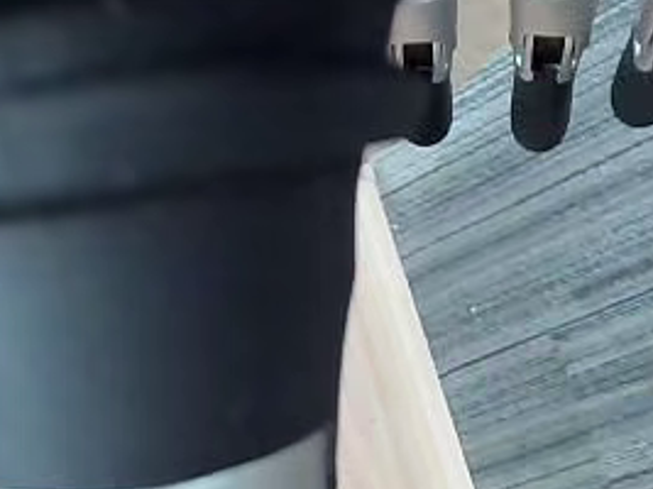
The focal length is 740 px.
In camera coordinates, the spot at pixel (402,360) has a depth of 26.1 in.
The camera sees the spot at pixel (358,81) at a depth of 2.0 in.
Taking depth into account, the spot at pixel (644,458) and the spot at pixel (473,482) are 6.1 in apart.
